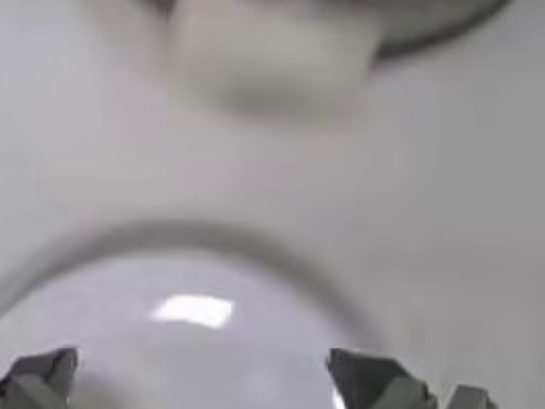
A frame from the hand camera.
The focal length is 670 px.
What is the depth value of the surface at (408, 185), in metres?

about 0.473m

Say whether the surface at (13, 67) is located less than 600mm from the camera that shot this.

yes

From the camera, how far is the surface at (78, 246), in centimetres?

about 42.0cm

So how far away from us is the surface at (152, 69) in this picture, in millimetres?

about 441mm

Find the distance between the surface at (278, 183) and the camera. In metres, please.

about 0.453m

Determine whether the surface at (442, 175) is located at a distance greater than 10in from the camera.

yes

